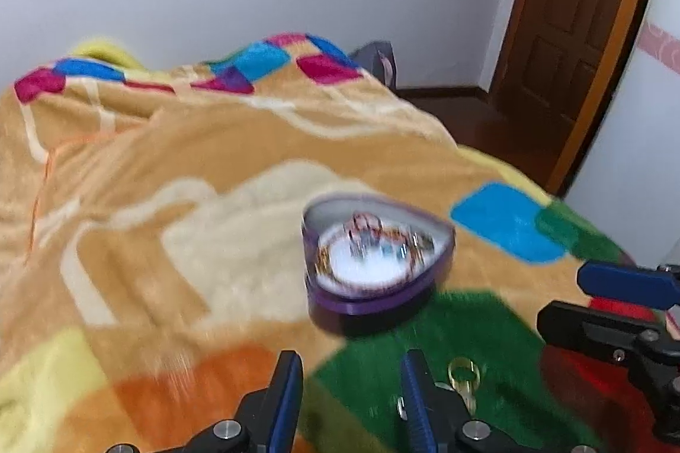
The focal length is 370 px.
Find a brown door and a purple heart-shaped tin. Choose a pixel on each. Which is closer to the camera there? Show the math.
Brown door: pixel (577, 23), depth ≈ 123.8 cm
Purple heart-shaped tin: pixel (353, 302), depth ≈ 18.9 cm
Compare the depths: 18.9 < 123.8
Closer: purple heart-shaped tin
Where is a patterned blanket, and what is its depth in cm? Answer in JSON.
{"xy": [146, 185], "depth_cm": 26.8}
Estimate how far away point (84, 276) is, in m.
0.20
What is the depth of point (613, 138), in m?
0.91
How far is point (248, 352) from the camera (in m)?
0.19
